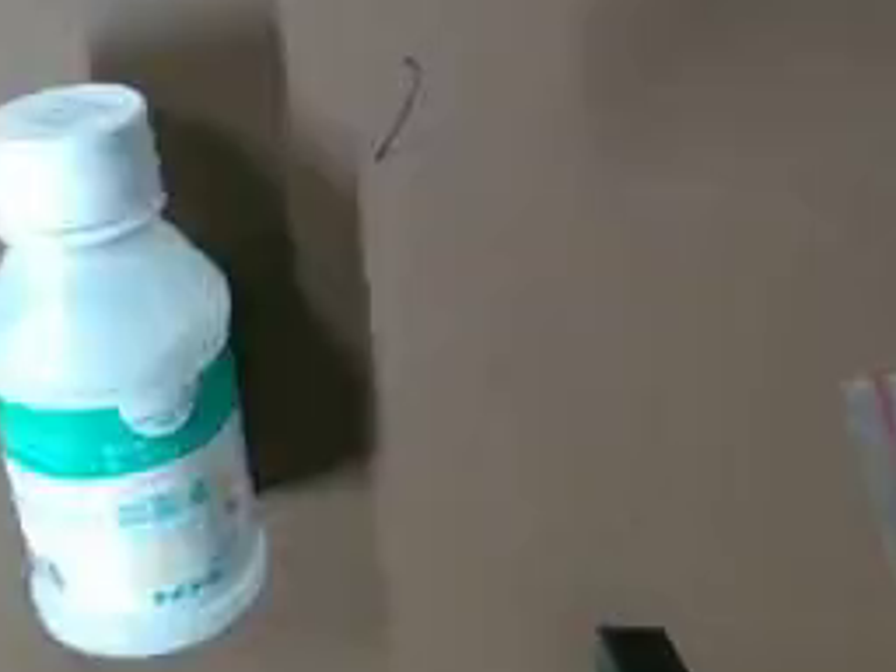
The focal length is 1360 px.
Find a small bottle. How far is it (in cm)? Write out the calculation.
Location: (103, 320)
Edge pixels: (42, 91), (180, 648)
Apparent size = √((180 − 42)² + (648 − 91)²) = 574 px
True size ≈ 10.3 cm
Distance = focal length × true size ÷ apparent size = 1360 × 10.3 ÷ 574 = 24.4 cm
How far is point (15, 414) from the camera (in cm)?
23.3
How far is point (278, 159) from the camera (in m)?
0.253
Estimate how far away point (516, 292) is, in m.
0.258
